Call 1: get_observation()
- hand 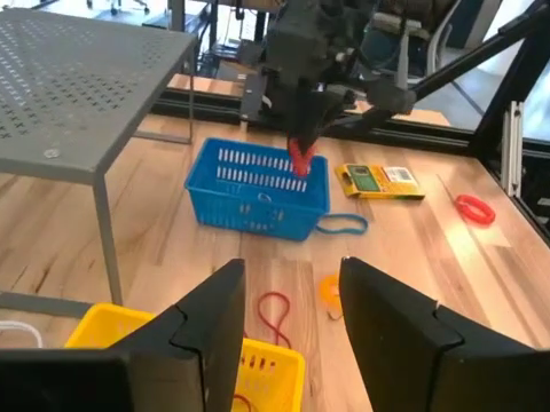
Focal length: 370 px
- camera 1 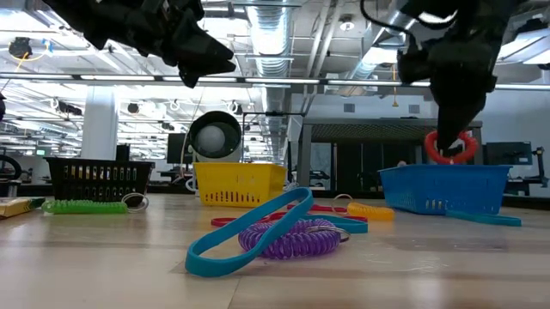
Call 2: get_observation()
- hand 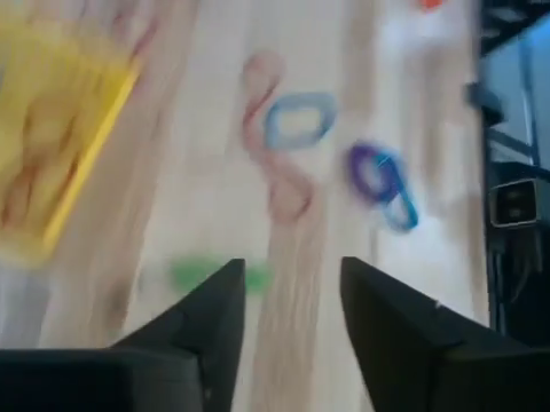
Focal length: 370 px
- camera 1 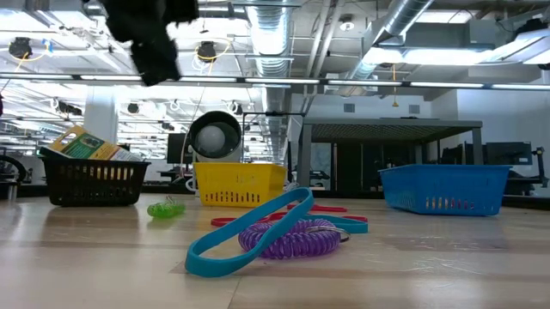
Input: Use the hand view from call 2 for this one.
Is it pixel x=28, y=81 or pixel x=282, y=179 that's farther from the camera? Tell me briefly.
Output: Given pixel x=28, y=81 and pixel x=282, y=179, the farther one from the lens is pixel x=282, y=179.
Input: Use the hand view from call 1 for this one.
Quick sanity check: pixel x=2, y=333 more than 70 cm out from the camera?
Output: No.
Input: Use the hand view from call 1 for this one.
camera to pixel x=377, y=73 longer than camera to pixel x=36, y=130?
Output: Yes.
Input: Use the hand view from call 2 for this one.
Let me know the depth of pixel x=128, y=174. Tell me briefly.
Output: Along the camera's viewing axis, pixel x=128, y=174 is 24.2 cm out.
